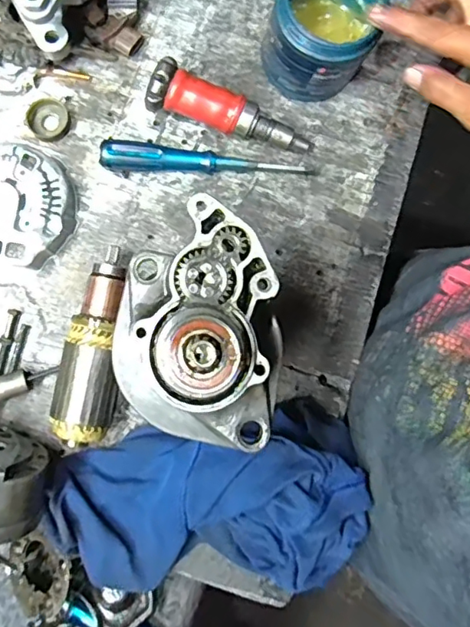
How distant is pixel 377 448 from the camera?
0.460 m

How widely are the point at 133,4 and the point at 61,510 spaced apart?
1.455 feet

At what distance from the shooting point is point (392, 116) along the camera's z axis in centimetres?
51.4

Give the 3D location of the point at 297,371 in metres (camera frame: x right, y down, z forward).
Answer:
(0.053, 0.046, 0.499)

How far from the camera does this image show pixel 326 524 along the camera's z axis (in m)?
0.438

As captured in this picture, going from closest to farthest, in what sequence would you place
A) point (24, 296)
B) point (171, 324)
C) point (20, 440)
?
point (171, 324)
point (20, 440)
point (24, 296)

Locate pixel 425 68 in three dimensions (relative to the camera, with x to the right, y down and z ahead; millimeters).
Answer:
(145, -189, 400)

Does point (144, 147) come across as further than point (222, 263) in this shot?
Yes

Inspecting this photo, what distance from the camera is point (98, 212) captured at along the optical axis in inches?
18.91

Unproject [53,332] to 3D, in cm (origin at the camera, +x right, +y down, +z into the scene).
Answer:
(-16.3, 1.4, 47.5)

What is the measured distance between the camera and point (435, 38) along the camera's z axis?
37.0 cm

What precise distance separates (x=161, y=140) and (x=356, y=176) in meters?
0.188

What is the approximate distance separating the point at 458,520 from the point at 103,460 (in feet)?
0.864

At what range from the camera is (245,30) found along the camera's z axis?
0.498m

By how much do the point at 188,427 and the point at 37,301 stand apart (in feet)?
0.694

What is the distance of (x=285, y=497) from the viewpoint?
42.8cm

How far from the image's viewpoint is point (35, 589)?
48.0 cm

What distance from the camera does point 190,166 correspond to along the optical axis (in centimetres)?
47.2

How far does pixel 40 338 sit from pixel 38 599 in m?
0.204

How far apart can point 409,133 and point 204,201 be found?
294 mm

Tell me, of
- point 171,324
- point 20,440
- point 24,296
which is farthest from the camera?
point 24,296

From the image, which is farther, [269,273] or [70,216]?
[70,216]

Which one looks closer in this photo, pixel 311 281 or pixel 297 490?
pixel 297 490
